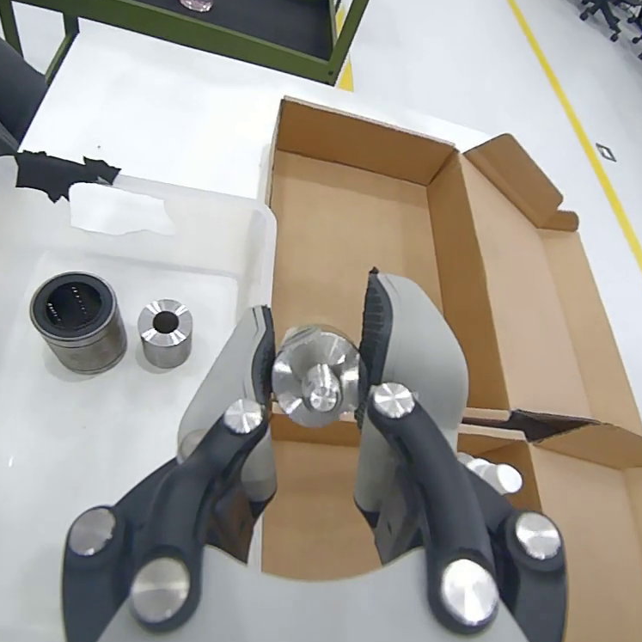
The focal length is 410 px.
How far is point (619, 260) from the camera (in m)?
1.69
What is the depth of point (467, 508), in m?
0.07
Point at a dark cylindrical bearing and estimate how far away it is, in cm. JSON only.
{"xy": [74, 310], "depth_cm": 30.0}
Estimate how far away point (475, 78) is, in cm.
200.4
